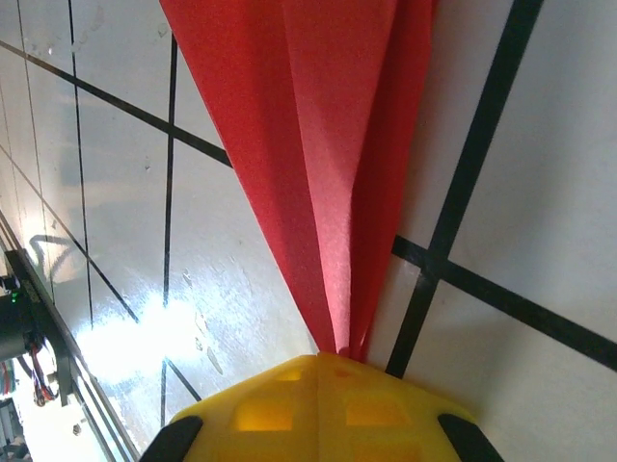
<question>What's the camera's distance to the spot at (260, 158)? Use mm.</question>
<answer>The spot at (260, 158) lies at roughly 91 mm from the camera.</answer>
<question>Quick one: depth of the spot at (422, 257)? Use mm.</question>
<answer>The z-distance from the camera to the spot at (422, 257) is 71 mm.</answer>
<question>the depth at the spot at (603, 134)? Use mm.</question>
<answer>The distance between the lens and the spot at (603, 134) is 49 mm.</answer>
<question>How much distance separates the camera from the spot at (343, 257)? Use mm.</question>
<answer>The spot at (343, 257) appears at a camera distance of 78 mm.</answer>
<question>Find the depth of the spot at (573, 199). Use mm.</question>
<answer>The camera's distance to the spot at (573, 199) comes out to 53 mm.</answer>
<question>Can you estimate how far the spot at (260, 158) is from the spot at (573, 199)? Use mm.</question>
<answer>Going straight from the spot at (573, 199) to the spot at (260, 158) covers 63 mm.</answer>
